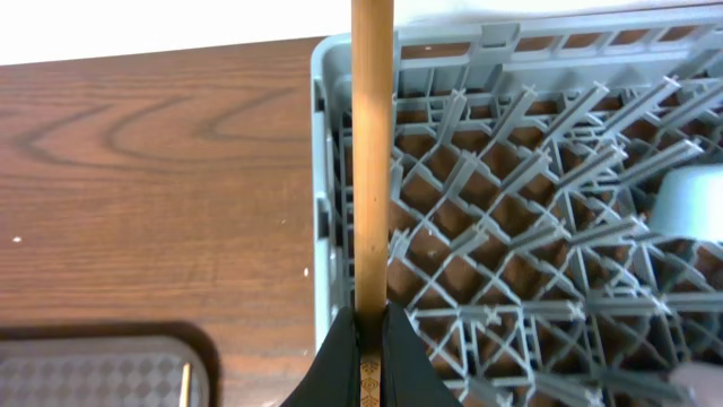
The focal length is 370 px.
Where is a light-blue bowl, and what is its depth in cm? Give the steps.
Position in the image: (689, 204)
Endpoints: (685, 166), (685, 237)
Apparent span = 237 - 166 = 71 px
True span ≈ 5.7 cm
Distance = focal length * true span / apparent span = 370 * 5.7 / 71 = 29.7 cm
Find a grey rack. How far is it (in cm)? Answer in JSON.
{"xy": [508, 284], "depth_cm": 31.7}
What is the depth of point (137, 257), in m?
0.349
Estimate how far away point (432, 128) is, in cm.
35.7
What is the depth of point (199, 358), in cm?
32.0
